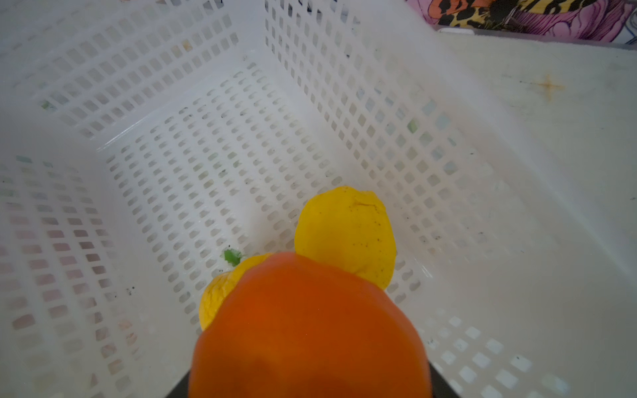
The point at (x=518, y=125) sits 4.1 in from the camera.
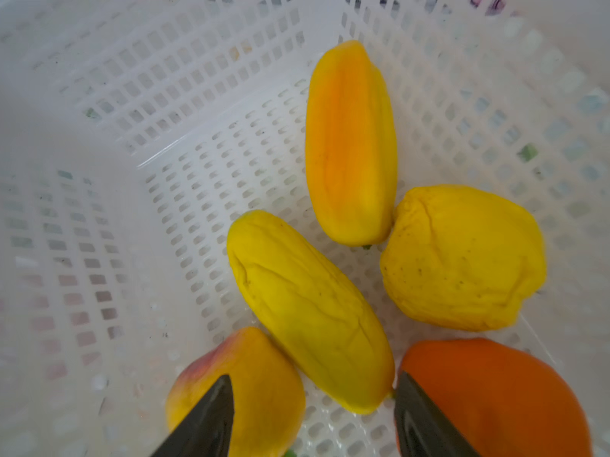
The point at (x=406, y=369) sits 4.6 in from the camera.
